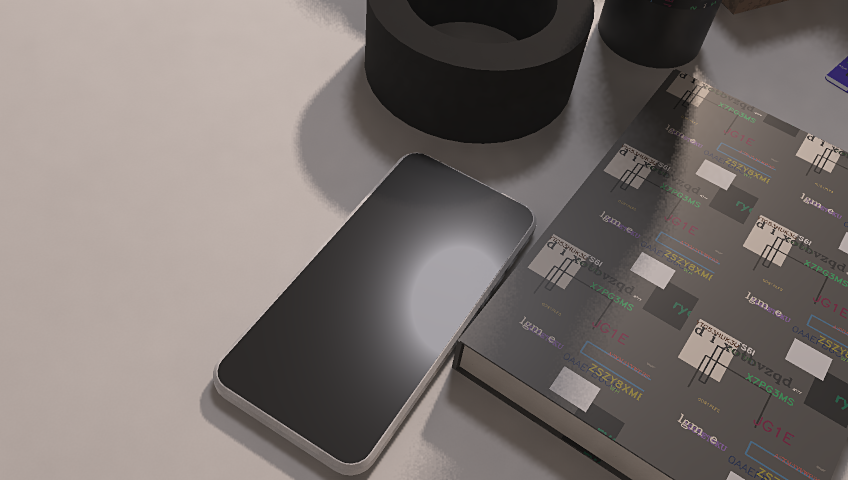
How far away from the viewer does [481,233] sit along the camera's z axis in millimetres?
367

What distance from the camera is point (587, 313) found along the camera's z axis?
32.8 centimetres

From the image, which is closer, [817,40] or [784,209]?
[784,209]

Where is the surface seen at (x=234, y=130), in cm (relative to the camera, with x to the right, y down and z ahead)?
(-9.3, -5.4, 40.3)

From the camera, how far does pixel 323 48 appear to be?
1.457 feet

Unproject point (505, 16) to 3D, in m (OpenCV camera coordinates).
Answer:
(0.045, -0.124, 0.457)

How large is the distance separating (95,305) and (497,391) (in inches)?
6.62

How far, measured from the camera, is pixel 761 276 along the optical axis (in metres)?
0.347

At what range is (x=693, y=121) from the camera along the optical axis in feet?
1.313

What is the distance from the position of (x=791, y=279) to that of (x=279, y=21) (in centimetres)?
29.3

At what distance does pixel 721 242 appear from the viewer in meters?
0.356

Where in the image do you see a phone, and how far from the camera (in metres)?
(375, 312), 0.338 metres

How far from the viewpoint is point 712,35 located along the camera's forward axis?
0.479 metres

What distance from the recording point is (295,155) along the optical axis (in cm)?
39.6

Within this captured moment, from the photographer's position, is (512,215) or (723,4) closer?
(512,215)

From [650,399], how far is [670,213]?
94mm

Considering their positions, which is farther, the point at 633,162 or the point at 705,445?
the point at 633,162

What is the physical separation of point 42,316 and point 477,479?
0.610 ft
